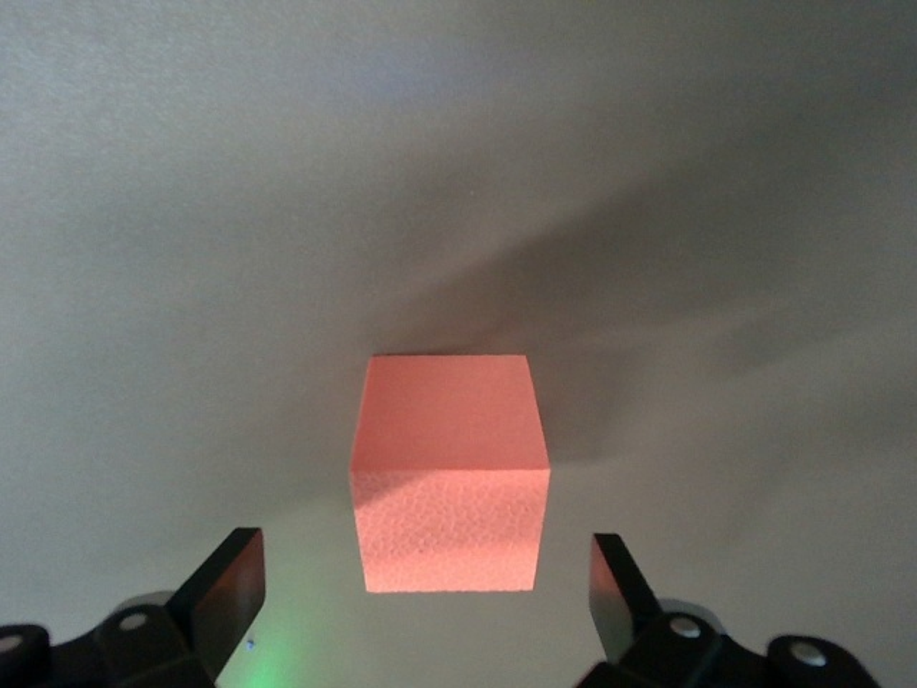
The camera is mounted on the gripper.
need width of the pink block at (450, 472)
I'd say 57 mm.

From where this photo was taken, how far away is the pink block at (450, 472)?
That's 161 mm.

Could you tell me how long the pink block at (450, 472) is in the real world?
81 mm or so.

